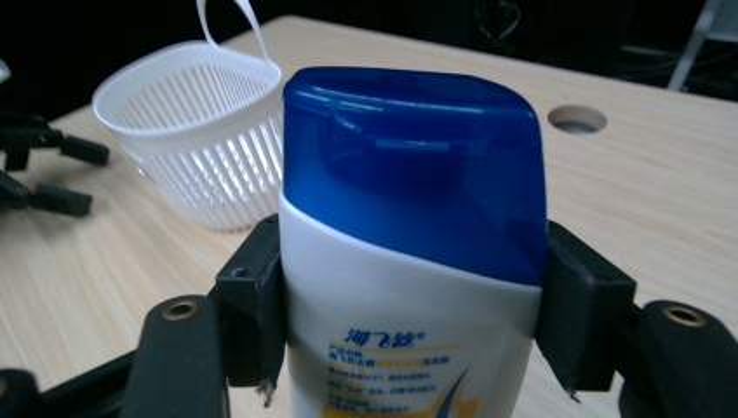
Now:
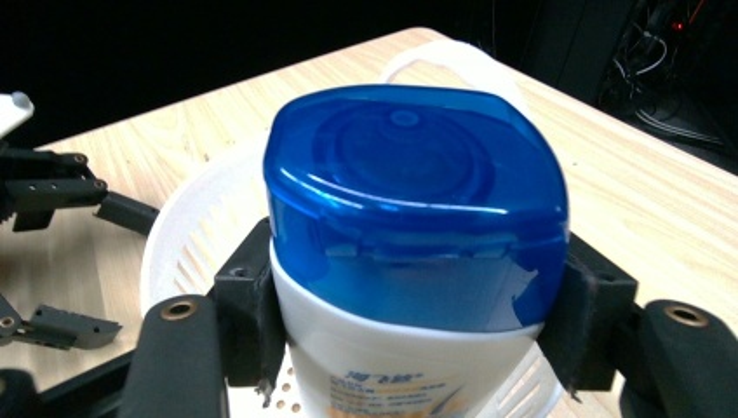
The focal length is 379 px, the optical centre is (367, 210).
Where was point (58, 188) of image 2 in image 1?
[28, 132]
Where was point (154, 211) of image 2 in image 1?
[100, 146]
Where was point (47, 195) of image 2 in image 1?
[22, 136]
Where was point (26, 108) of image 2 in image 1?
[4, 70]
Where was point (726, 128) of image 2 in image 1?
[578, 62]
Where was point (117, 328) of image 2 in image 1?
[91, 198]
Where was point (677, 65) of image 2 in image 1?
[535, 23]
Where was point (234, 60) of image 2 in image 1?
hidden
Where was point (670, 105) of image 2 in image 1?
[541, 56]
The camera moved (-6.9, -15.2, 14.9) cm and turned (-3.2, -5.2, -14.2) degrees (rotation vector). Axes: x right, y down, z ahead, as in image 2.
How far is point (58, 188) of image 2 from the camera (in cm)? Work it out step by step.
Match in image 1: (28, 132)
Lens distortion: small
Corrected for the turn = (28, 132) rotated by (3.2, 5.2, 14.2) degrees = (109, 43)
Shift in y = 43 - 188 = -145 px
Pixels from centre = 43 - 210 = -167 px
Depth = (focal length * move down - pixels from centre * move ahead) / shift = (379 * (-15.2) - (-167) * 14.9) / (-145) = (-5760.8 - (-2488.3)) / (-145) = -3272.5 / (-145) = 22.6 cm
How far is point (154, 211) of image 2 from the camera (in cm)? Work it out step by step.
Match in image 1: (100, 146)
Lens distortion: small
Corrected for the turn = (100, 146) rotated by (3.2, 5.2, 14.2) degrees = (170, 71)
Shift in y = 71 - 211 = -140 px
Pixels from centre = 71 - 210 = -139 px
Depth = (focal length * move down - pixels from centre * move ahead) / shift = (379 * (-15.2) - (-139) * 14.9) / (-140) = (-5760.8 - (-2071.1)) / (-140) = -3689.7 / (-140) = 26.4 cm
